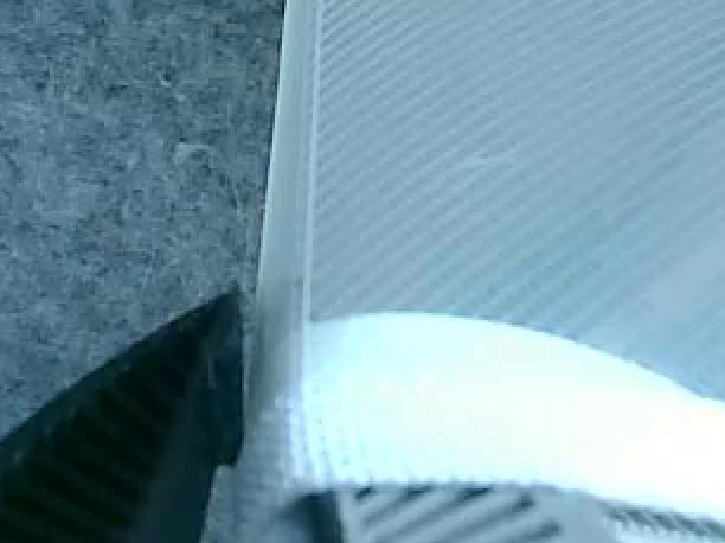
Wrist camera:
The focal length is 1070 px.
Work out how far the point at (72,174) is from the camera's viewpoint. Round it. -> Somewhere near 26 centimetres.
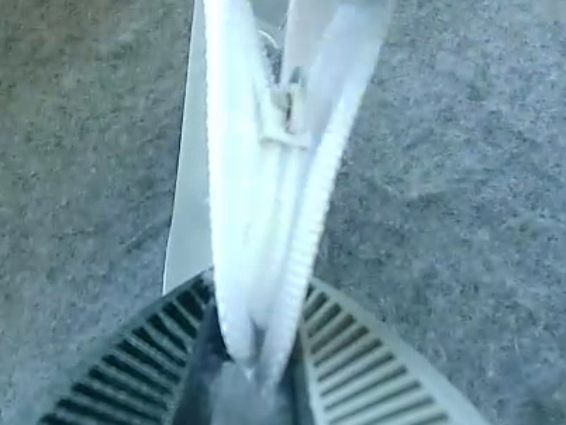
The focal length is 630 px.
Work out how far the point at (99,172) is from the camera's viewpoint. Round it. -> Somewhere near 32 centimetres.
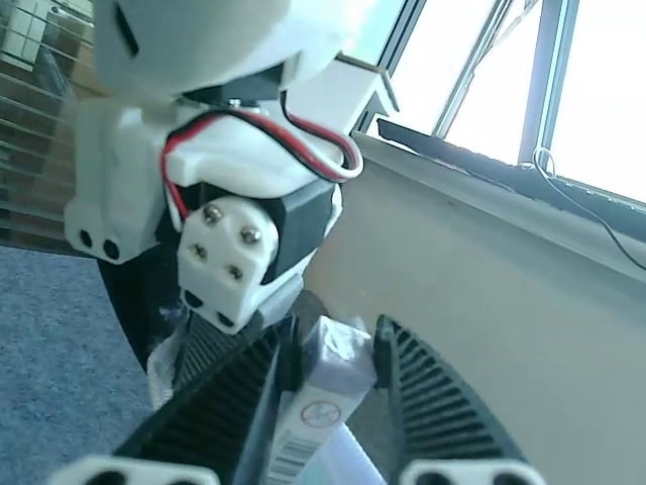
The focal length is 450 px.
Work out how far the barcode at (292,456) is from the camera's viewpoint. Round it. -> Somewhere near 14 centimetres.
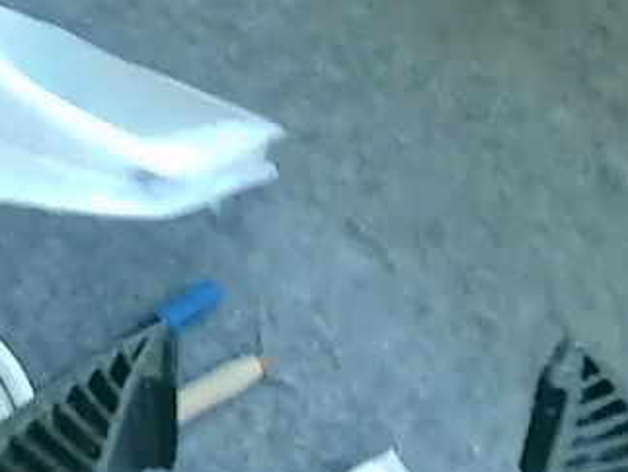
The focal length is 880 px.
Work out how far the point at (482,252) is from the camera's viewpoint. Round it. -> Somewhere near 35 centimetres.
